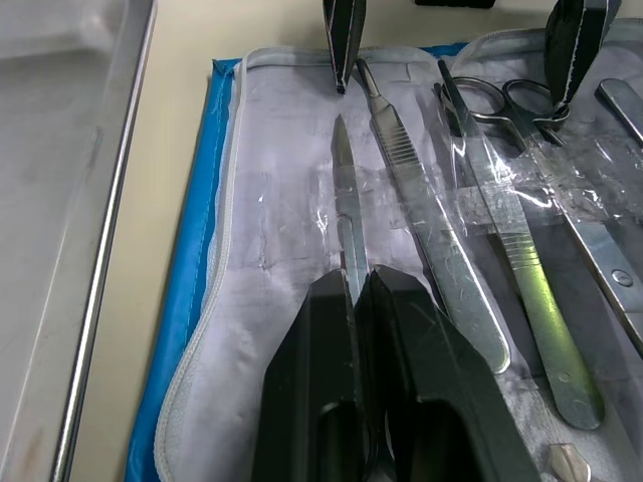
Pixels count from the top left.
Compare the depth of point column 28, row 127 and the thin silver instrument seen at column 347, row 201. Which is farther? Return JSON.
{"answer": "point column 28, row 127"}
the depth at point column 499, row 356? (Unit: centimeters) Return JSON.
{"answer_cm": 9.2}
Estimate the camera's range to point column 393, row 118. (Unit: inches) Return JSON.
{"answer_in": 5.4}
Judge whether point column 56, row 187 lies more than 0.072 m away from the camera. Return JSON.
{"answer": true}
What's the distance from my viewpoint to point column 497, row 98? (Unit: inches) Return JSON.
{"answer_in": 5.6}
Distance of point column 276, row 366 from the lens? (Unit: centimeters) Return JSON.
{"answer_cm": 6.6}
